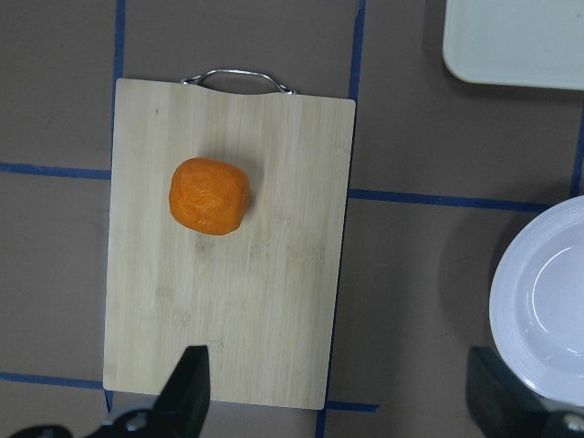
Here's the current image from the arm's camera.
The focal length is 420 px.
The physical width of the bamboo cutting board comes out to 9.6 inches.
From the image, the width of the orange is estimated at 2.8 inches.
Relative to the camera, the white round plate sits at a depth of 17.8 inches.
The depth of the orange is 14.5 inches.
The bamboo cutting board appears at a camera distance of 17.7 inches.
